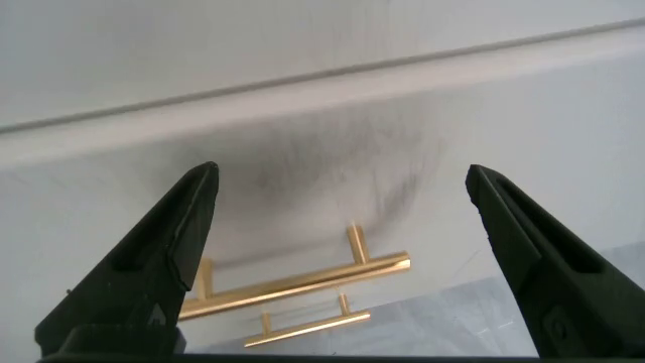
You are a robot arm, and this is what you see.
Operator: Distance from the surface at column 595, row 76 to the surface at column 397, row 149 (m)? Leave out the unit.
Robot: 0.091
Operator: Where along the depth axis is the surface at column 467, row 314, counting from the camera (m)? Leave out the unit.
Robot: 0.584
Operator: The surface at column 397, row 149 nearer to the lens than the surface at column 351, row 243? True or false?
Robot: true
